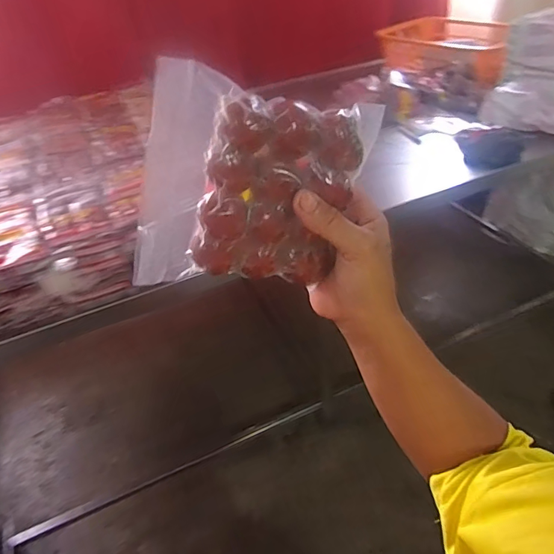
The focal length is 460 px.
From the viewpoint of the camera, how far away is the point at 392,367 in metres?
0.355

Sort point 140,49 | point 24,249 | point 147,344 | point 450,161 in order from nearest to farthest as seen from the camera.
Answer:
point 24,249 → point 450,161 → point 140,49 → point 147,344

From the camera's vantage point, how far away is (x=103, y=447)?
1756mm

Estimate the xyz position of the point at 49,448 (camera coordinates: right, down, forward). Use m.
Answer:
(-0.777, 0.586, 1.578)

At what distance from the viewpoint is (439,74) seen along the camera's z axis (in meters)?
1.658

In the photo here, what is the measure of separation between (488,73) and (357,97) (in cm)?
51.1

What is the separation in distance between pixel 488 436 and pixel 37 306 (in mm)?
797

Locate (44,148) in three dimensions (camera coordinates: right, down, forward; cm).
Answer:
(-60.5, -33.4, 120.3)

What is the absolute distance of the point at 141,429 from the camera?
69.06 inches

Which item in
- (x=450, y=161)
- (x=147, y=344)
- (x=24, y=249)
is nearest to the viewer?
(x=24, y=249)

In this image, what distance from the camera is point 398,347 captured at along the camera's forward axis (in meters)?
0.349

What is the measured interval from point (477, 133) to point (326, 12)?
121.4 cm

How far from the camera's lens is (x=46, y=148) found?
1200 mm

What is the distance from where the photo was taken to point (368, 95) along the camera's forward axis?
1.587 meters

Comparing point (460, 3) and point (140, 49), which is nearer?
point (140, 49)

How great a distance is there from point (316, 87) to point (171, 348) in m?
1.206

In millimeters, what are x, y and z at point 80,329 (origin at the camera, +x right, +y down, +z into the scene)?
(-831, 223, 1956)

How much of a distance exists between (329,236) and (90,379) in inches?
76.74

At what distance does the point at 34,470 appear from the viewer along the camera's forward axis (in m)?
1.518

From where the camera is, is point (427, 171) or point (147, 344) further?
point (147, 344)

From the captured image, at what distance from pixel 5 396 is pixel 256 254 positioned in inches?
75.12

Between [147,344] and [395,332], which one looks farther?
[147,344]

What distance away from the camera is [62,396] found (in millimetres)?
1974
